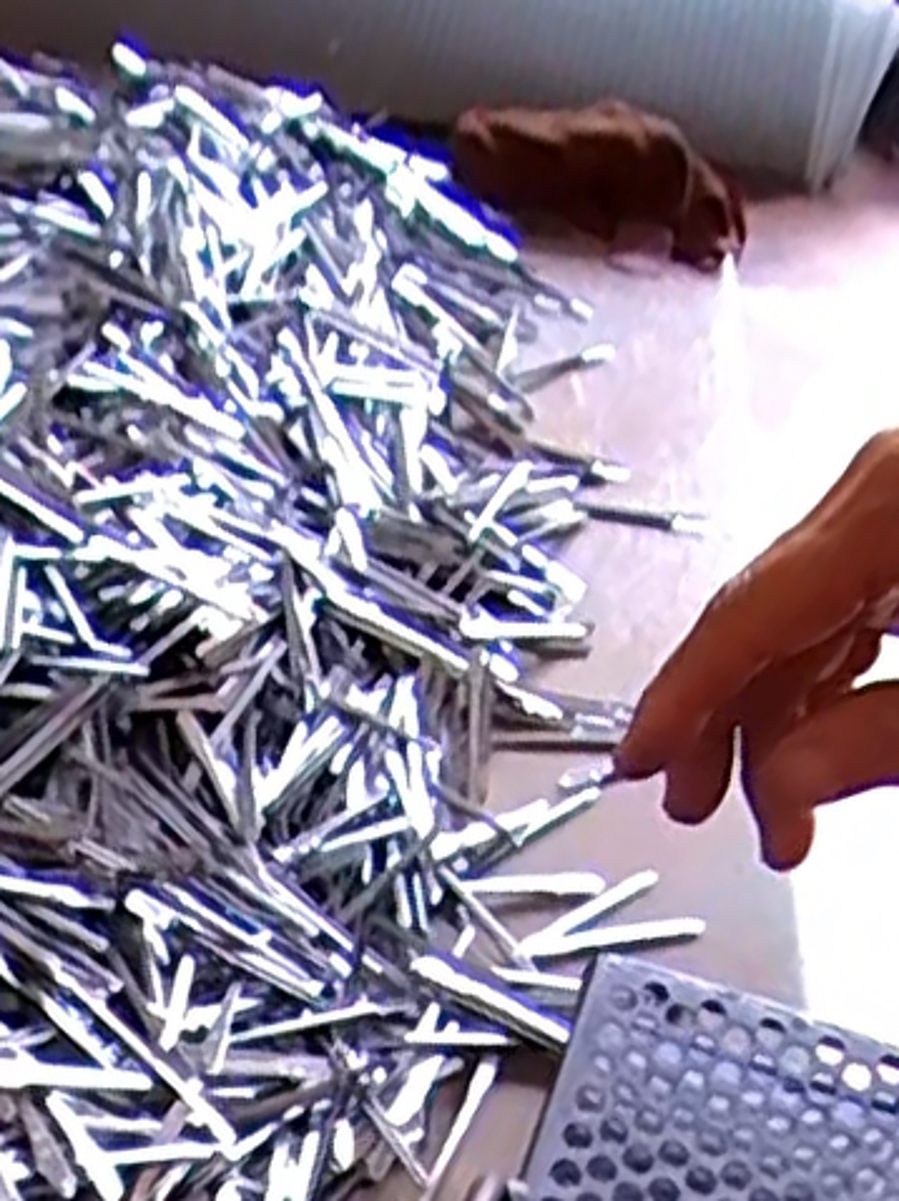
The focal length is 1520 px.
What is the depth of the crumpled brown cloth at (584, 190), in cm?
84.5
